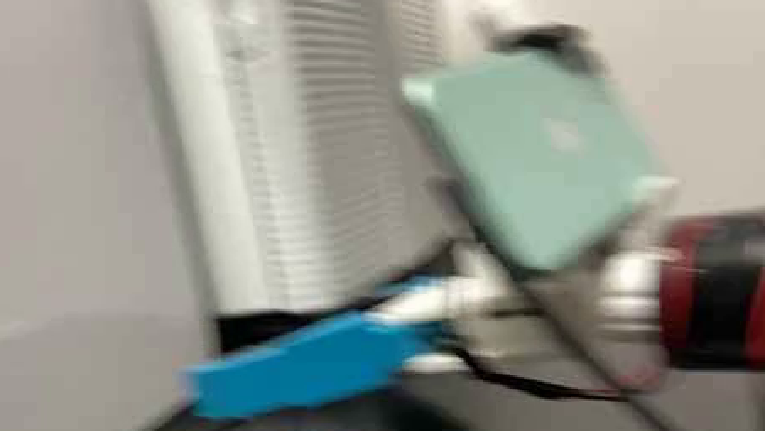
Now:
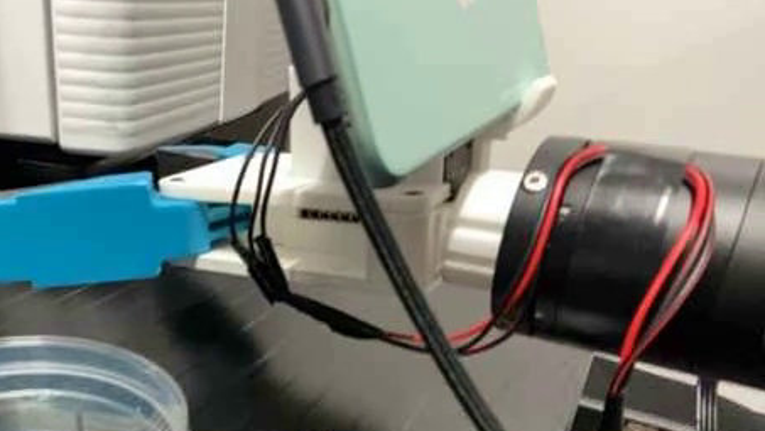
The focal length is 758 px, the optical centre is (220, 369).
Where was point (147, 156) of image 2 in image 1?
[364, 304]
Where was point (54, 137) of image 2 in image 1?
[281, 306]
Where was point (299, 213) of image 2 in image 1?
[491, 316]
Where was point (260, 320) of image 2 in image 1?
[480, 417]
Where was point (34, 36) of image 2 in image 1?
[259, 238]
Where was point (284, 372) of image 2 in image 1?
out of view
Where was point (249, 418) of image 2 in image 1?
out of view
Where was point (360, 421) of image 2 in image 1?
out of view
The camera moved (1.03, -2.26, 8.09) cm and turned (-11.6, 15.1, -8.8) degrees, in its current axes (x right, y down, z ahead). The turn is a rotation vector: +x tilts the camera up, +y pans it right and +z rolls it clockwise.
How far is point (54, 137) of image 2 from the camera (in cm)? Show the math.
In image 1: (281, 306)
Lens distortion: small
Corrected for the turn = (281, 306) rotated by (11.6, -15.1, 8.8) degrees = (100, 139)
Parallax in x = 100 - 54 = 46 px
Pixels from centre = 100 - 220 = -120 px
Depth = (focal length · move right - pixels from centre · move ahead) / parallax = (758 · 1.03 - (-120) · 8.09) / 46 = (780.74 - (-970.8)) / 46 = 1751.54 / 46 = 38.1 cm
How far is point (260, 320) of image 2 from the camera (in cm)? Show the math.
In image 1: (480, 417)
Lens distortion: small
Corrected for the turn = (480, 417) rotated by (11.6, -15.1, 8.8) degrees = (273, 287)
Parallax in y = 287 - 320 = -33 px
Pixels from centre = 287 - 369 = -82 px
Depth = (focal length · move down - pixels from centre · move ahead) / parallax = (758 · (-2.26) - (-82) · 8.09) / (-33) = (-1713.08 - (-663.38)) / (-33) = -1049.7 / (-33) = 31.8 cm
